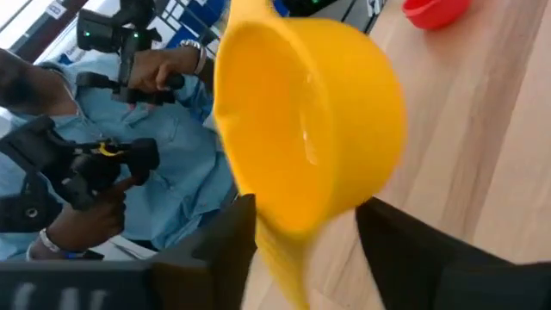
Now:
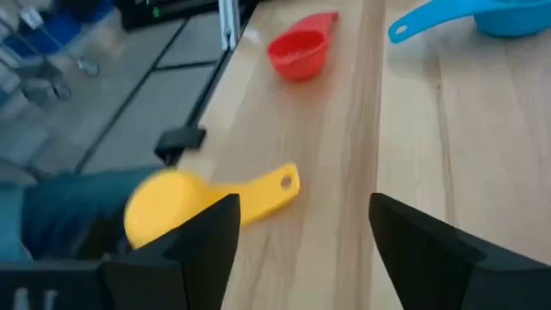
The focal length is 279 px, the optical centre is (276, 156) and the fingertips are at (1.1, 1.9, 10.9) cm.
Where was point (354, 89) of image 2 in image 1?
[503, 22]
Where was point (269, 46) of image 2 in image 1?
[405, 2]
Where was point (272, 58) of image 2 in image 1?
[407, 13]
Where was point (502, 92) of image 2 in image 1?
out of view
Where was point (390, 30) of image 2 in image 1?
out of view
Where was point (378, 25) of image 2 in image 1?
out of view
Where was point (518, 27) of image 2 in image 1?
out of view
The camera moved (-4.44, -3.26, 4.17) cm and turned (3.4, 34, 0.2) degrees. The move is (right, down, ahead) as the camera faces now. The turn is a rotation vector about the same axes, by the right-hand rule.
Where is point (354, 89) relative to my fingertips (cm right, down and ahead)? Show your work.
In image 1: (503, 22)
Lens distortion: small
Corrected for the turn = (503, 22) rotated by (-3.4, -34, -0.2) degrees = (299, 68)
Disparity in x = 299 - 354 = -55 px
Pixels from centre = 299 - 276 = 23 px
Depth = (focal length * move right - pixels from centre * move ahead) / disparity = (279 * (-4.44) - 23 * 4.17) / (-55) = (-1238.76 - 95.91) / (-55) = -1334.67 / (-55) = 24.3 cm
Right of the camera = (x - centre x) * depth / focal length = (354 - 276) * 24.3 / 279 = 6.8 cm
Down from the camera = (y - centre y) * depth / focal length = (89 - 156) * 24.3 / 279 = -5.8 cm
Offset = (right, down, depth) - fingertips = (6.8, -5.8, 24.3) - (1.1, 1.9, 10.9) = (5.7, -7.7, 13.4) cm
Between the fingers? no
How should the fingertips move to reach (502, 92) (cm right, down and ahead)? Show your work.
In image 1: out of view, so can't triangulate
Estimated depth ~ 19.9 cm
Right of the camera ~ 16.3 cm
Down from the camera ~ -4.6 cm
Offset = (right, down, depth) - fingertips = (16.3, -4.6, 19.9) - (1.1, 1.9, 10.9) = (15.2, -6.5, 9.0) cm
Between the fingers? no
